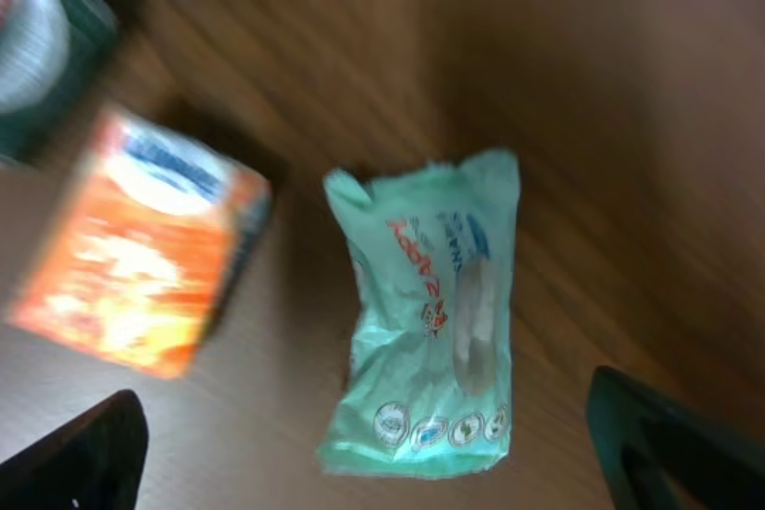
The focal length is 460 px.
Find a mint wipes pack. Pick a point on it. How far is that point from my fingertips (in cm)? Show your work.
Where the fingertips would meet: pixel (351, 421), depth ≈ 9.5 cm
Mint wipes pack: pixel (421, 422), depth ≈ 15.4 cm
Forward = object depth − fingertip depth = 15.4 − 9.5 = 5.9 cm
Right of the fingertips ≈ 2.3 cm
Down from the fingertips ≈ 2.2 cm
Distance = √(forward² + right² + down²) = √(5.9² + 2.3² + 2.2²) = 6.7 cm
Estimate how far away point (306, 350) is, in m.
0.181
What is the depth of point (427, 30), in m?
0.189
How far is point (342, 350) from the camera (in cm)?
18.3
